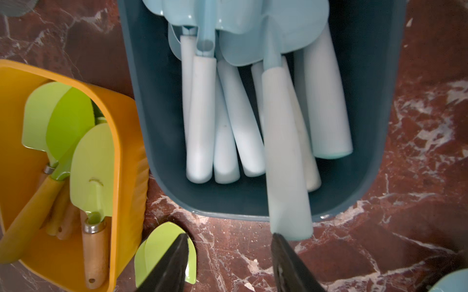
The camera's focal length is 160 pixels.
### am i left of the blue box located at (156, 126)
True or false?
False.

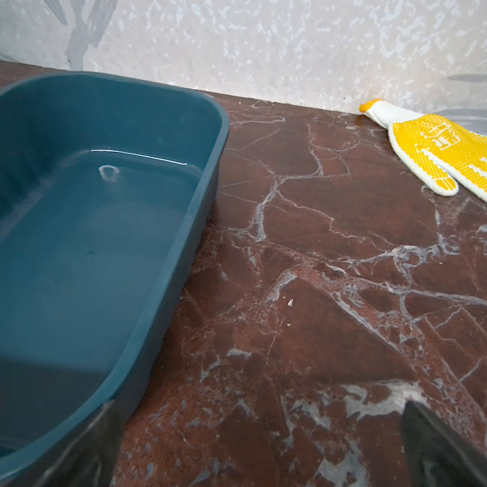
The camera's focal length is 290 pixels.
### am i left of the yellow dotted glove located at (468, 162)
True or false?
True.

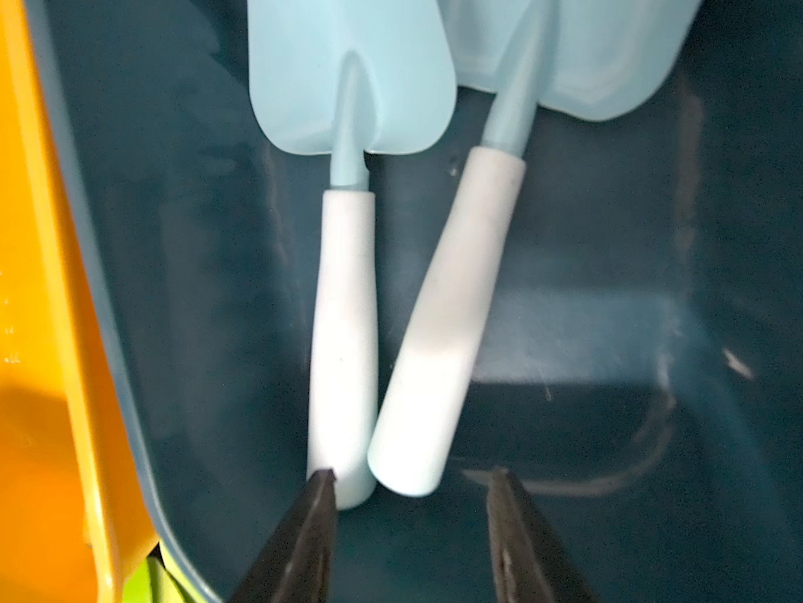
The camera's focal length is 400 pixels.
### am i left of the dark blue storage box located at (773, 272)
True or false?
True.

